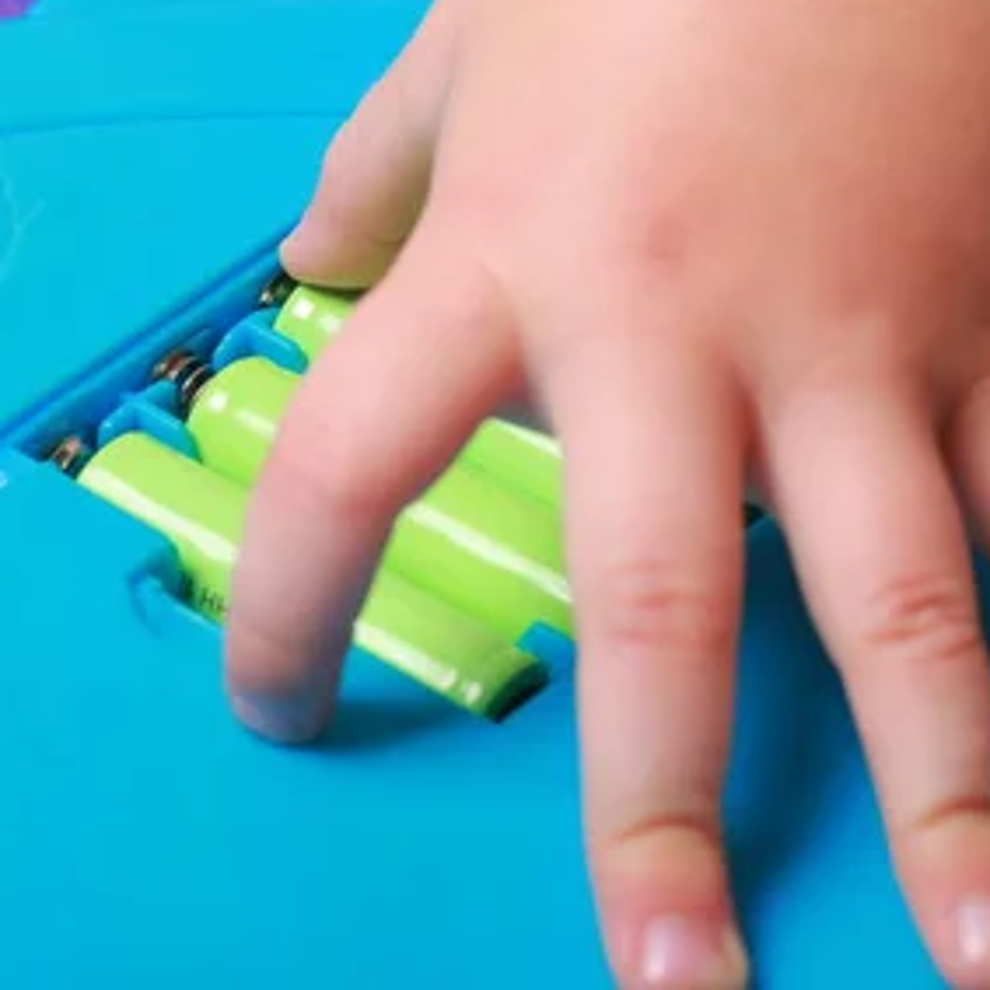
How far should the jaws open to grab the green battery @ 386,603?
A grasp on the green battery @ 386,603 requires a jaw opening of about 0.6 inches.

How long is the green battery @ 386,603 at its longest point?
The estimate for the length of the green battery @ 386,603 is 1.7 inches.

